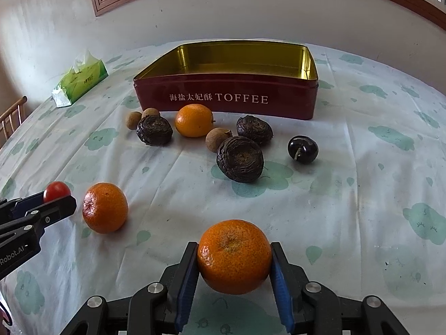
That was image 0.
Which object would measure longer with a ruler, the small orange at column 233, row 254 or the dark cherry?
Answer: the small orange
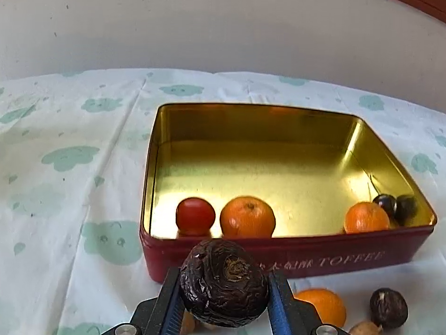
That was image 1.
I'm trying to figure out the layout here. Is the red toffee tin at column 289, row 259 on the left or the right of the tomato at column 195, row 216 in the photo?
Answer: right
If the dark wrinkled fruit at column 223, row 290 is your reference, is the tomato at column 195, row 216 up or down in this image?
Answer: up
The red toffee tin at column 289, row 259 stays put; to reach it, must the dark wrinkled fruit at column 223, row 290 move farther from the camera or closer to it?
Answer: farther
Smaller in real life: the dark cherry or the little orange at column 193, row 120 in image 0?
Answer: the dark cherry
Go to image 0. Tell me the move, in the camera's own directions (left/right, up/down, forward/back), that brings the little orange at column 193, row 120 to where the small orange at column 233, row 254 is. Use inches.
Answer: right by 1.5 in, down by 3.9 in, back by 3.8 in
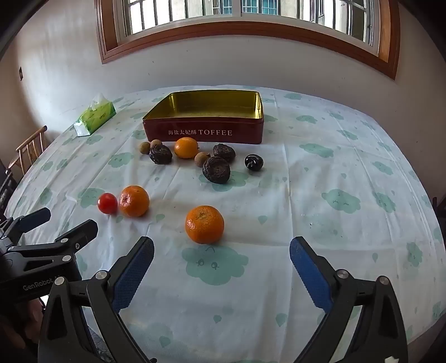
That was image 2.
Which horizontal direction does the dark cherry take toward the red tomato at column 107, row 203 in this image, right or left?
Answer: left
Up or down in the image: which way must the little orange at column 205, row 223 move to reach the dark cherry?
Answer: up
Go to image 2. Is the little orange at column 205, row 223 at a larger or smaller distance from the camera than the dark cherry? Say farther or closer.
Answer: closer
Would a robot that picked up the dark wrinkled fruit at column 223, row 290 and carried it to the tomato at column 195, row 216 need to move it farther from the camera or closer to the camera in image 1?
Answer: farther
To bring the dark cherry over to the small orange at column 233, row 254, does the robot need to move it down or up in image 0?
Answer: down
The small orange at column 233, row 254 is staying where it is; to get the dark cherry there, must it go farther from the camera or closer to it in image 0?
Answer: closer
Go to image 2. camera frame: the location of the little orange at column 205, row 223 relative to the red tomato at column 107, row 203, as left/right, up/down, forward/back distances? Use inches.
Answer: right by 5.6 in, down by 0.6 in, back by 1.2 in
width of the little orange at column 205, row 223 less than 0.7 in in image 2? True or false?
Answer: false
